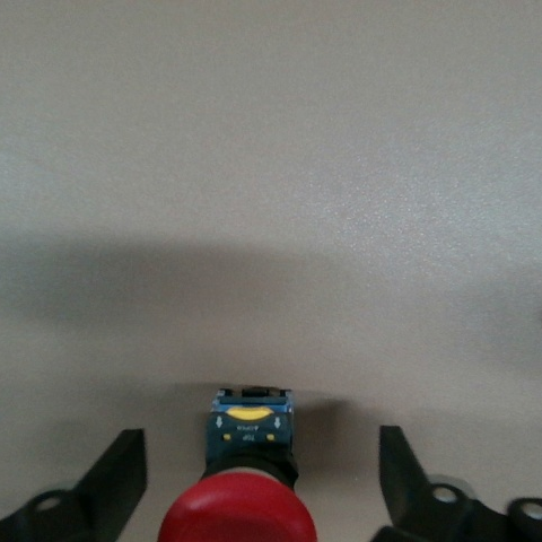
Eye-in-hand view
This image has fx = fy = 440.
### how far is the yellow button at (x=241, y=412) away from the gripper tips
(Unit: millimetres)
33mm.

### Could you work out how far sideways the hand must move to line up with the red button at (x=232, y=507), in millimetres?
Left by 3mm.

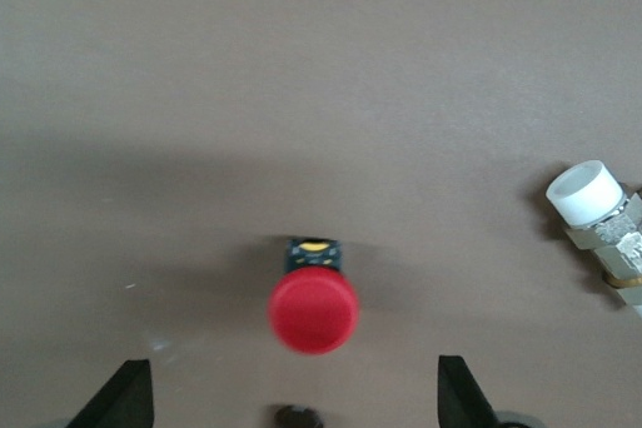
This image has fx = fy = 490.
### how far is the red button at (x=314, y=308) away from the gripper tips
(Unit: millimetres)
43mm.

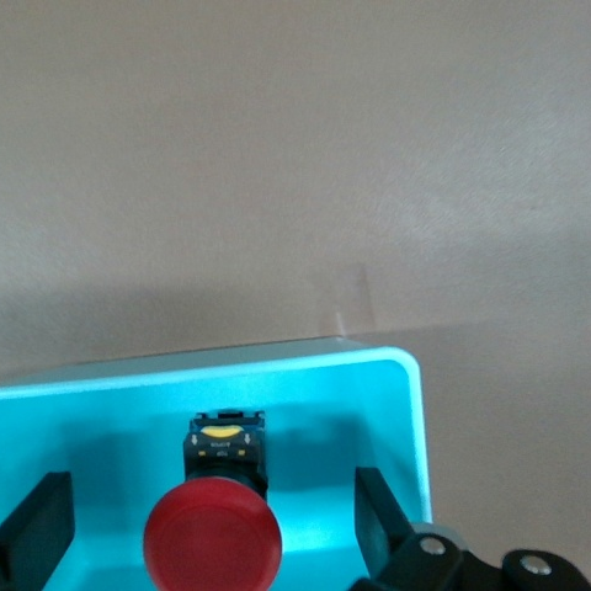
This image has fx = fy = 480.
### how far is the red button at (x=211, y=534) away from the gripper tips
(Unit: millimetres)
42mm.

